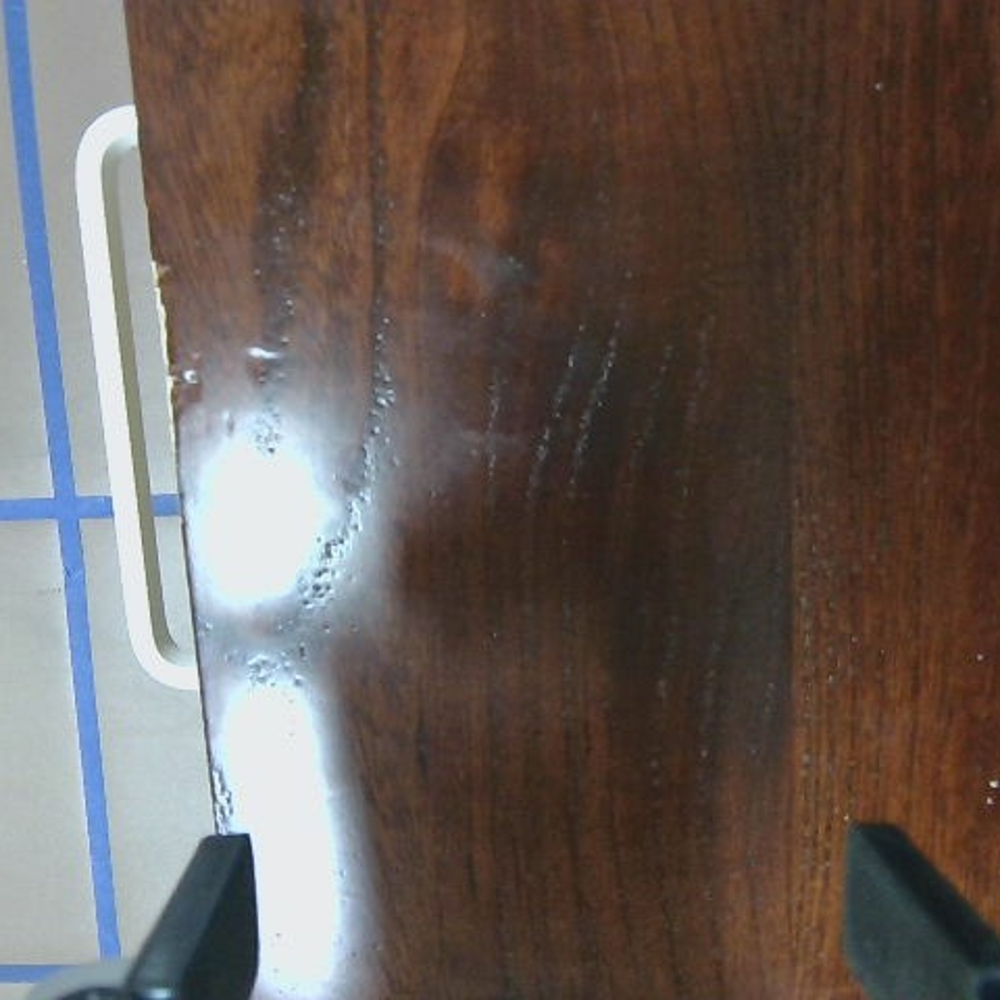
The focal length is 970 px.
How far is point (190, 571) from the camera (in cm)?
23.4
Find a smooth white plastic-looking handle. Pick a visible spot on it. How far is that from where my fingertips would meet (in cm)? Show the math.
Where the fingertips would meet: at (543, 850), depth ~ 16.0 cm
Smooth white plastic-looking handle: at (113, 134), depth ~ 26.4 cm
Ahead = object depth - fingertip depth = 26.4 - 16.0 = 10.4 cm
Right of the fingertips ~ -11.0 cm
Down from the fingertips ~ -15.9 cm
Distance = sqrt(ahead**2 + right**2 + down**2) = sqrt(10.4**2 + (-11.0)**2 + (-15.9)**2) = 22.0 cm
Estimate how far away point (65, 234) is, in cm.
42.9
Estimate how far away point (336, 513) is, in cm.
23.1
